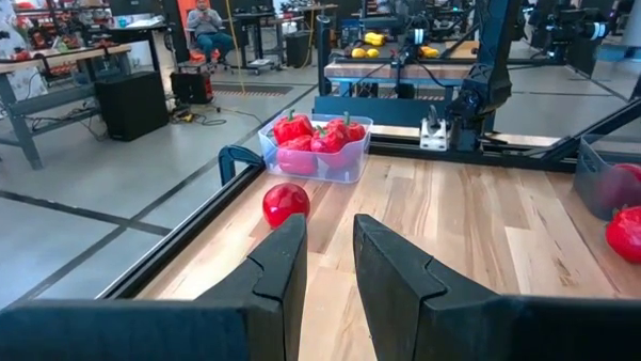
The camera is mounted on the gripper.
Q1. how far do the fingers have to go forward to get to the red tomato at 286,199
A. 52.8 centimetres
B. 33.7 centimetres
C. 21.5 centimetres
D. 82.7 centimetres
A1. B

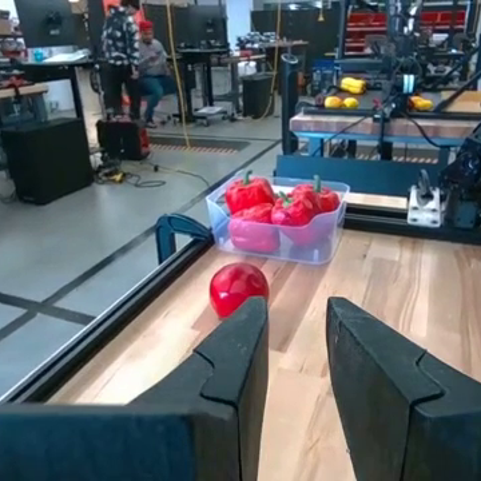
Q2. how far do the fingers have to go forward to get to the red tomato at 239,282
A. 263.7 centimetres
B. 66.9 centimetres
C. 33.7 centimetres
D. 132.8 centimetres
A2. C

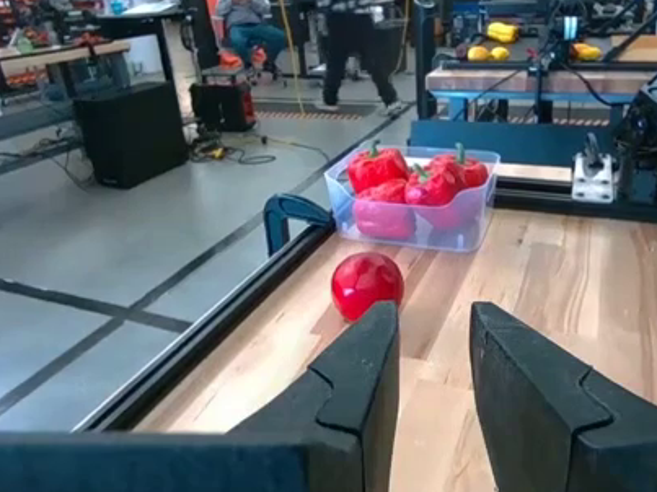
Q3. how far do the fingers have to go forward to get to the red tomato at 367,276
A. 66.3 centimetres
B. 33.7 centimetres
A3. B

